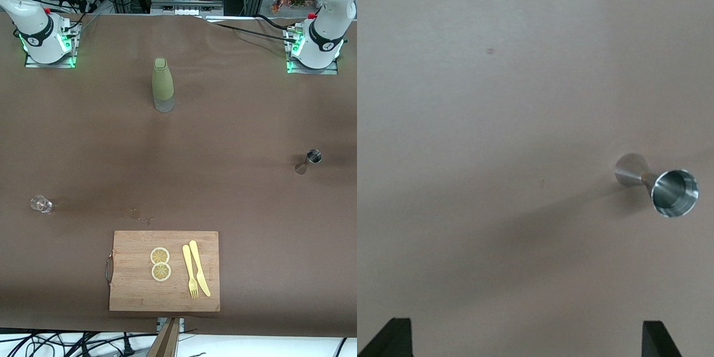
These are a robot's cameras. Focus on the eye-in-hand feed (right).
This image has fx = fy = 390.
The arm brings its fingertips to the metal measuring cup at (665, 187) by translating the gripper 12.4 centimetres to the right, 3.3 centimetres up and 23.7 centimetres forward.
